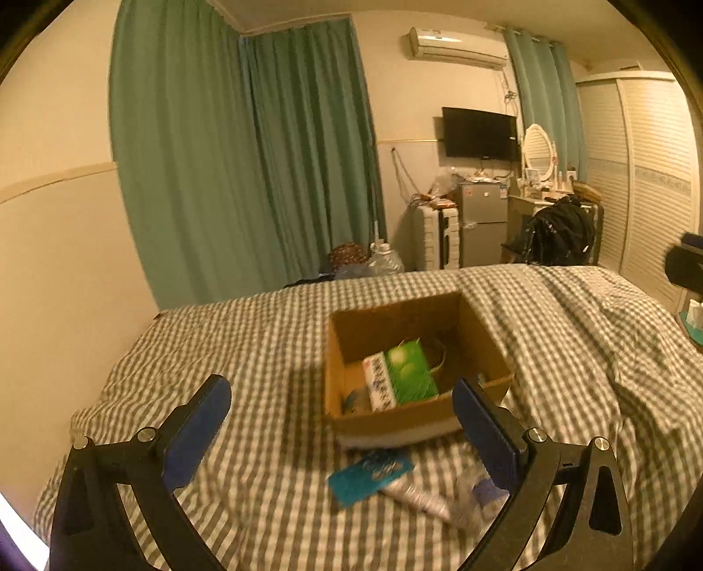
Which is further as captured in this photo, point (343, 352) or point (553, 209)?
point (553, 209)

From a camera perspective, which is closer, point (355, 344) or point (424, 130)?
point (355, 344)

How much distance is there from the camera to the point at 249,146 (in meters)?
1.75

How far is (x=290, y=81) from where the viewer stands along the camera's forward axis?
1733 mm

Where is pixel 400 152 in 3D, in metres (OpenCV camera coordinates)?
(0.486, -1.199, 1.924)

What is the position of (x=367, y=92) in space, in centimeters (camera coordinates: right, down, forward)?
(22.3, -168.9, 171.7)

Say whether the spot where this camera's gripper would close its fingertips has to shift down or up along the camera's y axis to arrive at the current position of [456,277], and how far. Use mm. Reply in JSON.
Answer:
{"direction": "up", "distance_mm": 91}

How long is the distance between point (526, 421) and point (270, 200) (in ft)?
7.48

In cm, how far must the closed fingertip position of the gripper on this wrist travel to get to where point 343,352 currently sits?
32.7

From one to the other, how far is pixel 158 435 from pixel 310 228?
2.37 m

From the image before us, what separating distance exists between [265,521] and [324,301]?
47.4cm

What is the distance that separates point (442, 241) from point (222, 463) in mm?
1847

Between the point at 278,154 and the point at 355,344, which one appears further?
the point at 278,154

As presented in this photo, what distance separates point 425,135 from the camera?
5.995 feet

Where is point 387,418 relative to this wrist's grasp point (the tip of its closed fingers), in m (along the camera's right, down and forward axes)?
(0.051, 0.092, 0.137)

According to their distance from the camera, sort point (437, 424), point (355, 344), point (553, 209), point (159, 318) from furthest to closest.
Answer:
point (553, 209), point (159, 318), point (355, 344), point (437, 424)

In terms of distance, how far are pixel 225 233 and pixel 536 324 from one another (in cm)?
141.8

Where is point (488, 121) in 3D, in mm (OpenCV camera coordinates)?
(1233, -1494, 1637)

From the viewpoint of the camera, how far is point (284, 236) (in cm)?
228.9

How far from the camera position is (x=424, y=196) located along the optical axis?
73.55 inches

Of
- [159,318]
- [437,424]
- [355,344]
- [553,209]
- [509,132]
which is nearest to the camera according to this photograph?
[437,424]

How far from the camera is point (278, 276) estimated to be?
2.18 meters

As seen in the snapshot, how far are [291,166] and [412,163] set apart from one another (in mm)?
1014

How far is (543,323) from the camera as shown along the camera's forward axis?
416 mm

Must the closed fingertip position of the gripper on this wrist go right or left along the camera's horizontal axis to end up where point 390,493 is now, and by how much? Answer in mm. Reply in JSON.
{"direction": "right", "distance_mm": 59}

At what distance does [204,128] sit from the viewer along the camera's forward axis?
3.541 ft

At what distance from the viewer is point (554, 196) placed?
1.60 metres
